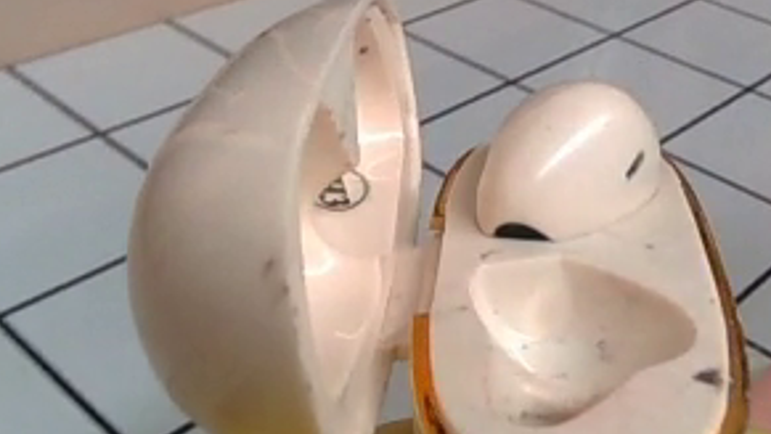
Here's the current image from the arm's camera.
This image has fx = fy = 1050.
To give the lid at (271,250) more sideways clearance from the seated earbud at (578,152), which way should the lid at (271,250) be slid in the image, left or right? Left.
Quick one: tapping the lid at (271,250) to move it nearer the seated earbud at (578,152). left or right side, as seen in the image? Left.
